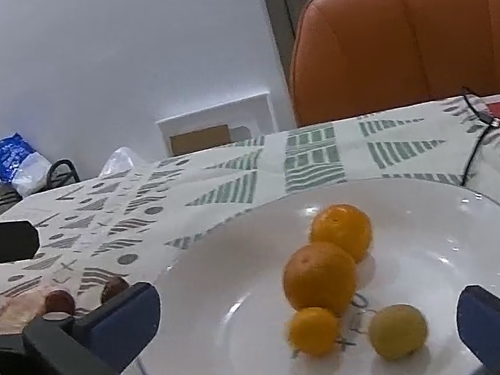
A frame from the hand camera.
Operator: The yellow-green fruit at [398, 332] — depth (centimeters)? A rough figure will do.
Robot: 21 centimeters
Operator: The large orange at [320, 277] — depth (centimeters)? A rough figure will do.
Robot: 25 centimeters
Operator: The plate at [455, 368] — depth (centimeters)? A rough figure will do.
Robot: 20 centimeters
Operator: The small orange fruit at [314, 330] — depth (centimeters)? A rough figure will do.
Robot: 23 centimeters
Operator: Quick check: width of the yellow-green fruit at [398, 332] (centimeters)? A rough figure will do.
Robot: 3 centimeters
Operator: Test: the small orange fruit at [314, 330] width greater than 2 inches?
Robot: no
